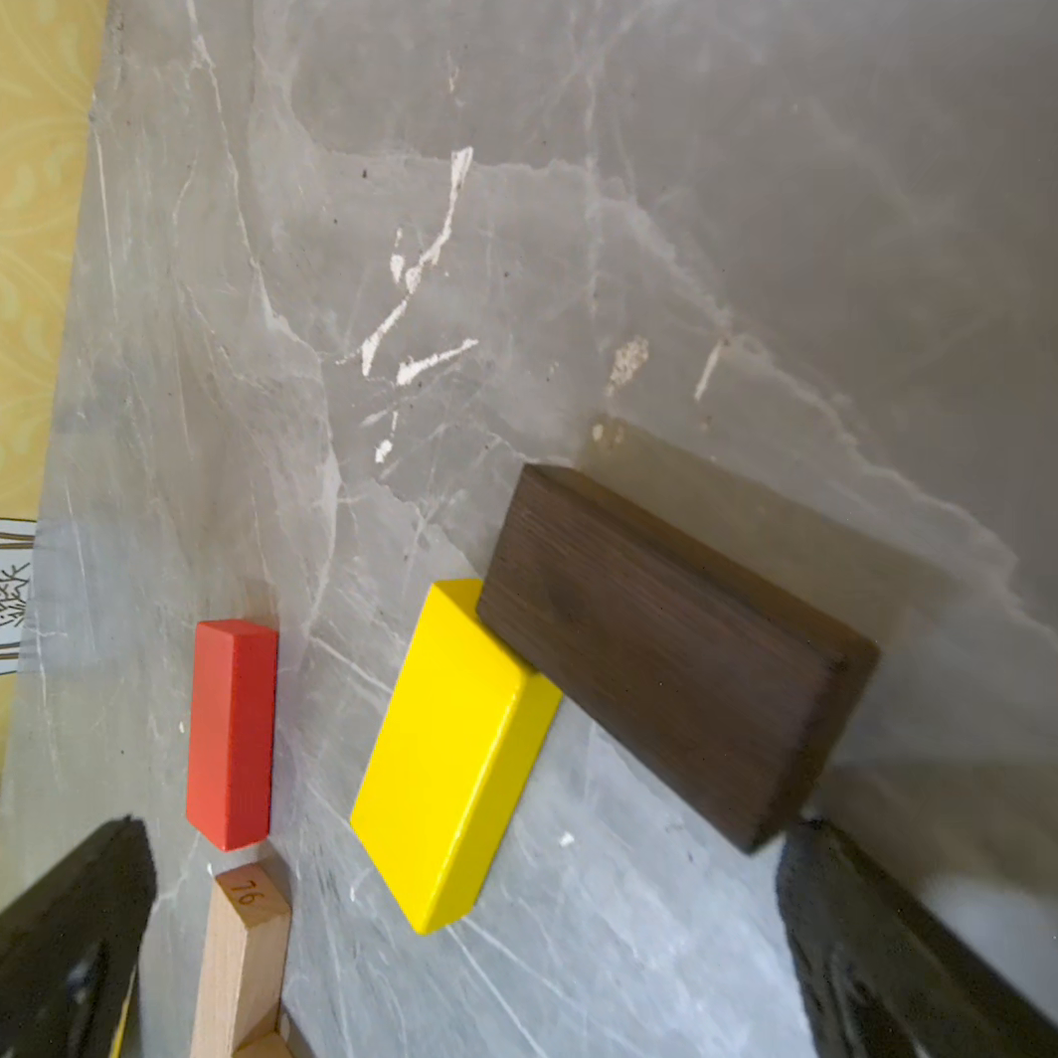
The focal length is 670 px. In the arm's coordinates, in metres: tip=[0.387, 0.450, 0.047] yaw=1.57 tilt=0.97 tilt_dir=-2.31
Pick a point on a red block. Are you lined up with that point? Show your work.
Red block: pixel (236, 647)
Where the gripper would land if lowered straight down: (599, 802)
Error right in the picture ≈ -0.113 m
Error up in the picture ≈ 0.016 m
Picture right, in the arm's axes = (cos(yaw), sin(yaw)) = (cos(1.57), sin(1.57)) = (0.001, 1.000)
Picture up, in the arm's axes = (-sin(yaw), cos(yaw)) = (-1.000, 0.001)
Move = error right × picture right + error up × picture up = -0.113 × (0.001, 1.000) + 0.016 × (-1.000, 0.001) = (-0.016, -0.113) m
Target = tip + move = (0.387, 0.450) + (-0.016, -0.113) = (0.371, 0.337) m
Length of the move = √((-0.016)² + (-0.113)²) = 0.114 m
Lined up (within 0.02 m)? 0.114 ≥ 0.02, so no
